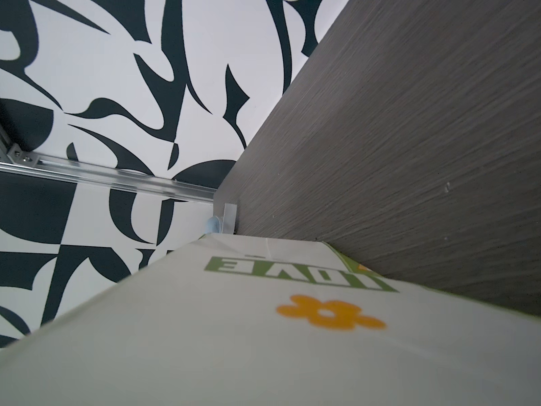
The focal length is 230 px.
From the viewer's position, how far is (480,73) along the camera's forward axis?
126mm

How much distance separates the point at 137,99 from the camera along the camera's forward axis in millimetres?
374

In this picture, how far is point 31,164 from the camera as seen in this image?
1.507ft

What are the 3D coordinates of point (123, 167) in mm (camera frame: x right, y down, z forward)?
(-332, -74, 526)

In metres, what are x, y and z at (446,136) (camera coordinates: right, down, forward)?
(0.108, -0.038, 0.137)

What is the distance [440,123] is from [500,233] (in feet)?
0.226

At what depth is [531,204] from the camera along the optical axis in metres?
0.102

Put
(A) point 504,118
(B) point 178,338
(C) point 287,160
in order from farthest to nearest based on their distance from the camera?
(C) point 287,160 → (A) point 504,118 → (B) point 178,338

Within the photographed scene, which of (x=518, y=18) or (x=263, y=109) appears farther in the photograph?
(x=263, y=109)

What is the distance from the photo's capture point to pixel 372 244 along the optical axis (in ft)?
0.561

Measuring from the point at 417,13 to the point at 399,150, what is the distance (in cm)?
9.6

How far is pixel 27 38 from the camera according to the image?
0.289 metres

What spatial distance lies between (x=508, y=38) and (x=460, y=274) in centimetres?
12.0

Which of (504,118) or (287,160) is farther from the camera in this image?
(287,160)

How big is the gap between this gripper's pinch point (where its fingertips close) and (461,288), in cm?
10.6

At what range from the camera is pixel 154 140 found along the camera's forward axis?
1.501ft

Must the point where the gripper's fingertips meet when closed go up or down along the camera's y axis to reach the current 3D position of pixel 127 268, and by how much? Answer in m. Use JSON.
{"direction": "down", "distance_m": 0.081}

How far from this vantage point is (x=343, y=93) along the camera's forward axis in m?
0.223

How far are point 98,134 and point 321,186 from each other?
437 millimetres

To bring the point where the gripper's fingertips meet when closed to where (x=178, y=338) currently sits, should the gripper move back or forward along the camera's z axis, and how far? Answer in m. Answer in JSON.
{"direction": "back", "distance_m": 0.023}

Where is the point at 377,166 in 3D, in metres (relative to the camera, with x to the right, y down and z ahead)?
(0.084, -0.027, 0.177)

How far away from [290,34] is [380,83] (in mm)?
169

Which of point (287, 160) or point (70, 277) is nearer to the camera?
point (287, 160)

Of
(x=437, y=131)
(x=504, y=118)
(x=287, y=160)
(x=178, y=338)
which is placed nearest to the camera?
(x=178, y=338)

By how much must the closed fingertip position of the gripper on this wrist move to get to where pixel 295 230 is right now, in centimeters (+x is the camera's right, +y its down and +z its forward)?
(2.7, -2.1, 16.7)

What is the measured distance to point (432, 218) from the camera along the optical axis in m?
0.138
